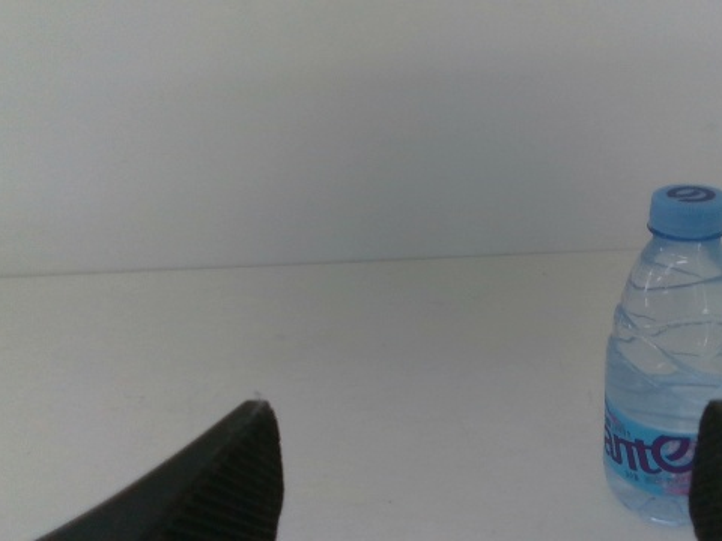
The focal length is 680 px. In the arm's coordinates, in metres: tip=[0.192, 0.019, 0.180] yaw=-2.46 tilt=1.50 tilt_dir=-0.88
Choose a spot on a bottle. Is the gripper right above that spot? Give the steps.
Bottle: at (677, 358)
Spot straight below the gripper: below the picture
Gap right in the picture ≈ 0.086 m
Gap up in the picture ≈ 0.155 m
Picture right, in the arm's axes = (cos(yaw), sin(yaw)) = (cos(-2.46), sin(-2.46)) = (-0.777, -0.630)
Picture up, in the arm's axes = (-sin(yaw), cos(yaw)) = (0.630, -0.777)
Move = gap right × picture right + gap up × picture up = 0.086 × (-0.777, -0.630) + 0.155 × (0.630, -0.777) = (0.031, -0.175) m
New position = tip + move = (0.192, 0.019) + (0.031, -0.175) = (0.223, -0.156) m
Distance to move = √(0.031² + (-0.175)²) = 0.178 m
Lined up (within 0.02 m)? 0.178 ≥ 0.02, so no
